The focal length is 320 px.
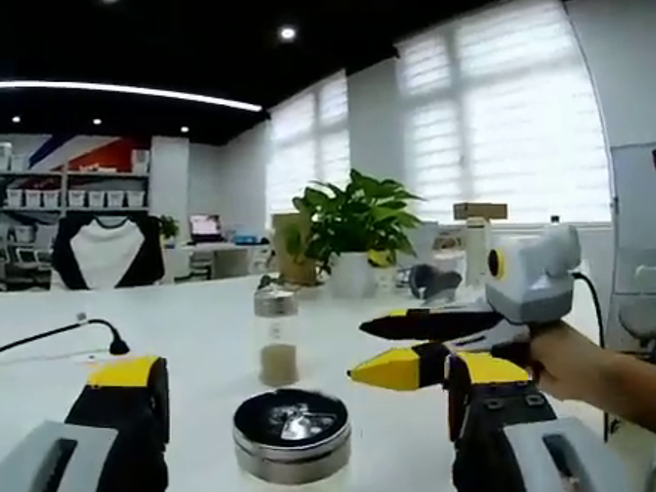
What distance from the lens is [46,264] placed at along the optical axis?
2.669 metres

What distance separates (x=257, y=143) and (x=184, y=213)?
164.0 centimetres

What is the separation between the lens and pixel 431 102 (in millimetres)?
2338

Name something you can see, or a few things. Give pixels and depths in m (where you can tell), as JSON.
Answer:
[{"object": "black cable", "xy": [3, 345]}, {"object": "potted plant", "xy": [346, 222], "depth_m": 0.870}]

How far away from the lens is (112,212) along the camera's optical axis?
12.500 feet

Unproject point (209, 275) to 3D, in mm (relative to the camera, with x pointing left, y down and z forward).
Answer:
(1626, 419, 4098)

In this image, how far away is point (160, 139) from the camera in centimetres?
441.1

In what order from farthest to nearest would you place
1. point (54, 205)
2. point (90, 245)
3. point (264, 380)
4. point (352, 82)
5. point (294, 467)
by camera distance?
1. point (54, 205)
2. point (352, 82)
3. point (90, 245)
4. point (264, 380)
5. point (294, 467)

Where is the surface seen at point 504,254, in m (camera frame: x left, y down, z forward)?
(-0.134, 0.008, 0.210)

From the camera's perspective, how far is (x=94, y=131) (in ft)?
12.345

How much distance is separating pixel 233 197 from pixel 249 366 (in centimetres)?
489.3

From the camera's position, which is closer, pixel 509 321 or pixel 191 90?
pixel 509 321

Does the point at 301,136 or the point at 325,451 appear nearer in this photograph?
the point at 325,451

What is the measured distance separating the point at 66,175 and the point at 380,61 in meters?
4.482

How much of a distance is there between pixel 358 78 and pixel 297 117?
110.0 cm

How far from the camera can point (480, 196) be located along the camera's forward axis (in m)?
2.126

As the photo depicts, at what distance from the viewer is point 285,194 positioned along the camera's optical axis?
13.030ft

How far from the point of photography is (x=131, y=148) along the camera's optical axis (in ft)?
13.724
